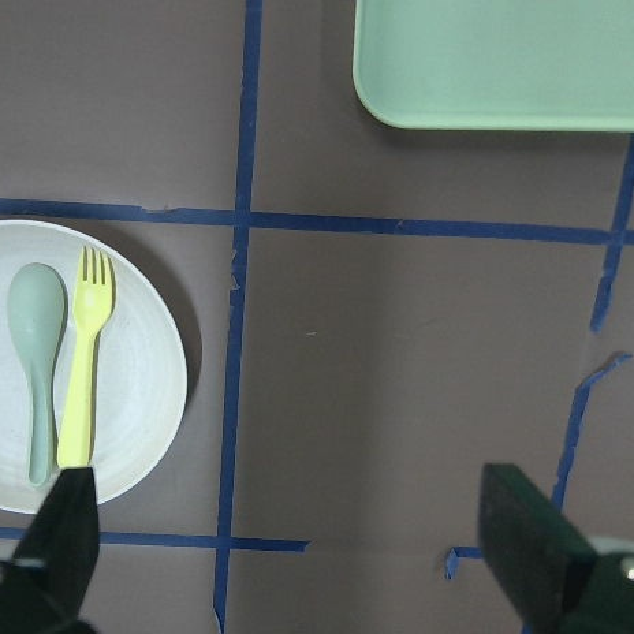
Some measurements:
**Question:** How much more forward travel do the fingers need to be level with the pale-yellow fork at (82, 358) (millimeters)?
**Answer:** 255

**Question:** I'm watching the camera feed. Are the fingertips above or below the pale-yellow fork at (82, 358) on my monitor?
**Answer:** below

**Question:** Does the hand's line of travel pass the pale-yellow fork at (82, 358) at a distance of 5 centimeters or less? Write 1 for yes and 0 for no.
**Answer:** 0

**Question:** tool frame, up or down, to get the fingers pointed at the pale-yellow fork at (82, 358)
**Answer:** down

